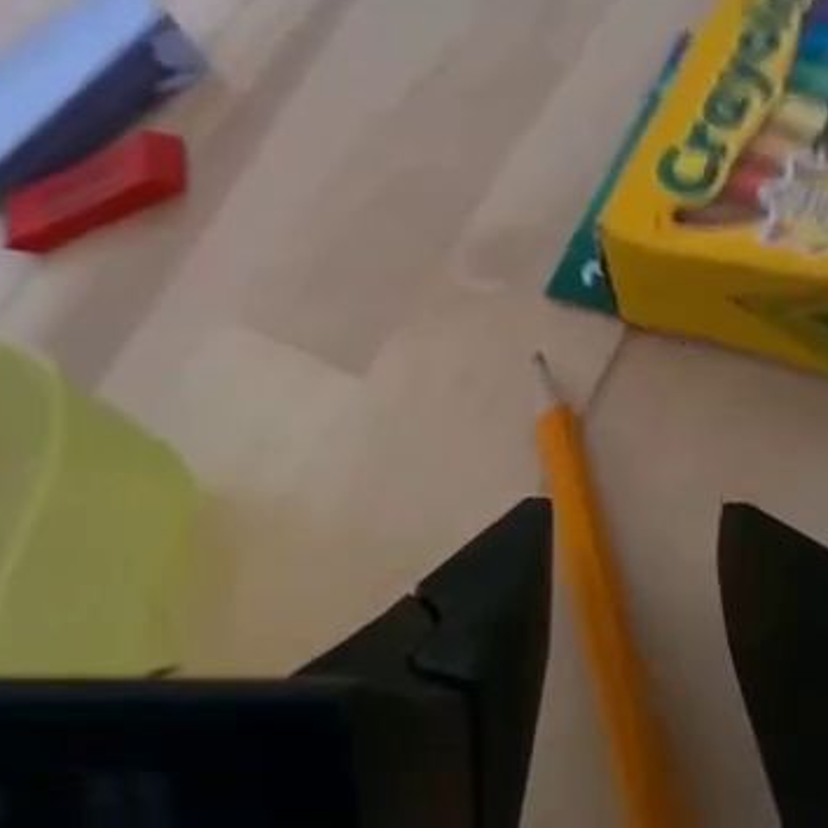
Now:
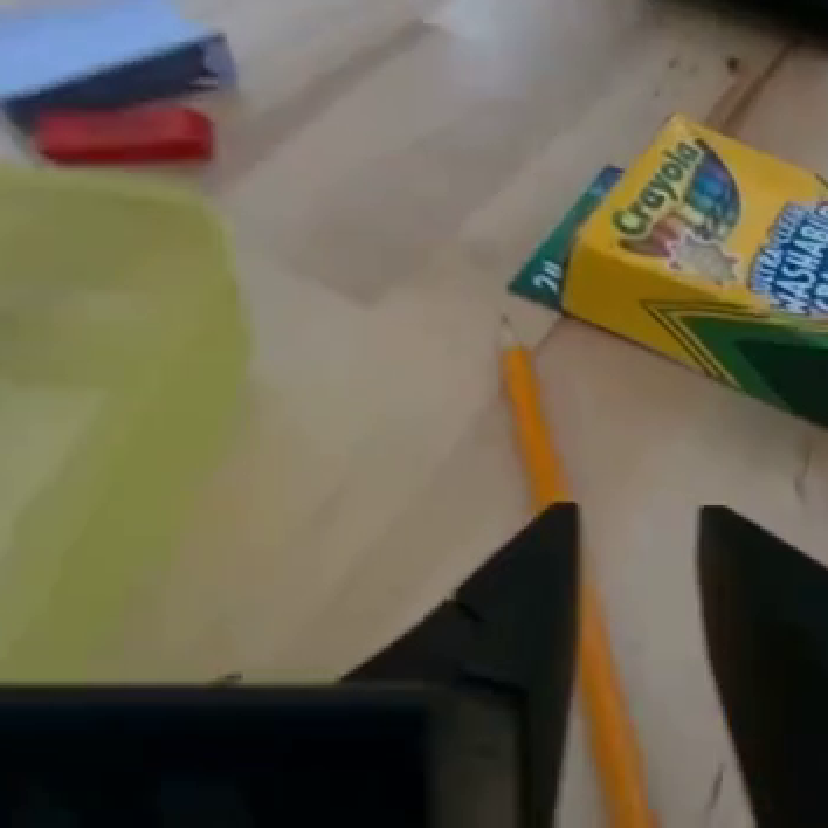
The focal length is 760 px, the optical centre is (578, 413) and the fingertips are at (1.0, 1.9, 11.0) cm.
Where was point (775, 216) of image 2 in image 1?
out of view
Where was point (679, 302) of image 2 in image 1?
[797, 296]
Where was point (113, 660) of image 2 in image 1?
out of view
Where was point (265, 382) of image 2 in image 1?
[241, 501]
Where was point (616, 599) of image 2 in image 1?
out of view
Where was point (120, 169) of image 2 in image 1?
[91, 239]
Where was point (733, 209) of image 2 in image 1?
out of view
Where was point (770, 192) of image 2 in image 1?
out of view
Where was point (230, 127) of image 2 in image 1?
[204, 136]
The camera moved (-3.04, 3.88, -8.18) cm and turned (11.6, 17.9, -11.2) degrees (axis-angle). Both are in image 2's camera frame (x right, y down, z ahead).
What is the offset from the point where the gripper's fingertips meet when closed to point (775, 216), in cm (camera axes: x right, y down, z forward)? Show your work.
Same point in image 1: out of view, so can't triangulate
Estimated depth: about 21.9 cm
Right of the camera = (x - centre x) * depth / focal length = (775 - 578) * 21.9 / 760 = 5.7 cm
Down from the camera = (y - centre y) * depth / focal length = (216 - 413) * 21.9 / 760 = -5.7 cm
Offset = (right, down, depth) - fingertips = (5.7, -5.7, 21.9) - (1.0, 1.9, 11.0) = (4.7, -7.6, 10.9) cm
Between the fingers? no
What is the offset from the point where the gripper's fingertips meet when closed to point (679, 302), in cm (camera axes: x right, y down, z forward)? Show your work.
Same point in image 1: (797, 296)
Lens distortion: small
Corrected for the turn = (797, 296) rotated by (-11.6, -17.9, 11.2) degrees = (557, 473)
Parallax in y = 473 - 302 = 171 px
Pixels from centre = 473 - 413 = 60 px
Depth = (focal length * move down - pixels from centre * move ahead) / parallax = (760 * 3.88 - 60 * (-8.18)) / 171 = (2948.8 - (-490.8)) / 171 = 3439.6 / 171 = 20.1 cm
Right of the camera = (x - centre x) * depth / focal length = (679 - 578) * 20.1 / 760 = 2.7 cm
Down from the camera = (y - centre y) * depth / focal length = (302 - 413) * 20.1 / 760 = -2.9 cm
Offset = (right, down, depth) - fingertips = (2.7, -2.9, 20.1) - (1.0, 1.9, 11.0) = (1.7, -4.8, 9.1) cm
Between the fingers? no
